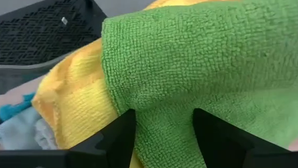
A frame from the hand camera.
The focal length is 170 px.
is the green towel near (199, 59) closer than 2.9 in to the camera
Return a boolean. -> False
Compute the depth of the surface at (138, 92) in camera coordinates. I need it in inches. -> 3.9 in.
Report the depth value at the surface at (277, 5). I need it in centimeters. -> 9.1 cm.
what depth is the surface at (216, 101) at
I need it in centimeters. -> 10.9 cm.
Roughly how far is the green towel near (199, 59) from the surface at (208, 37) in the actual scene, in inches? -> 0.5 in.
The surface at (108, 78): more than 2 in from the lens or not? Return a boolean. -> True
